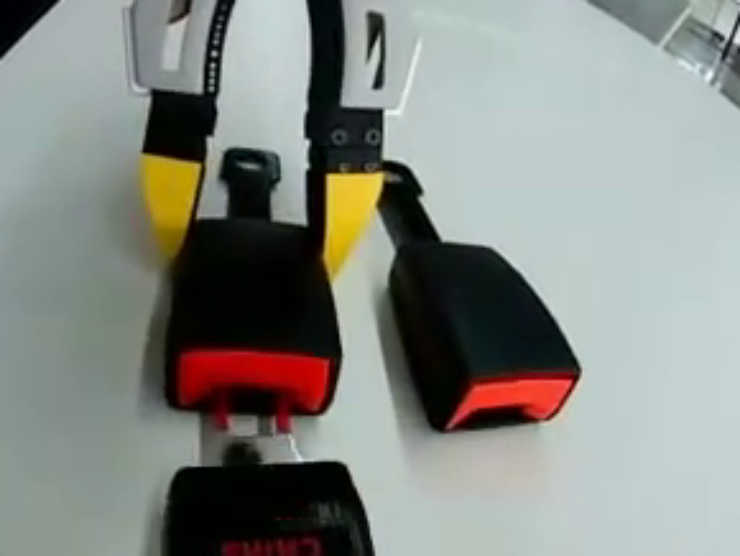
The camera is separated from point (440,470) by 0.168 meters.
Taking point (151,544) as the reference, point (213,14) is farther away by 0.031 meters.
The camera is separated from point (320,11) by 0.175 meters.
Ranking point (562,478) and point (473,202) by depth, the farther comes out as point (473,202).
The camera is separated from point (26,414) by 0.140 meters.
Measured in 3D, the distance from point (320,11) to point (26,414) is 0.168 meters.
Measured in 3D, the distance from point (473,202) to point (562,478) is 0.166 meters.
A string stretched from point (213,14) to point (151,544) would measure 0.162 meters.
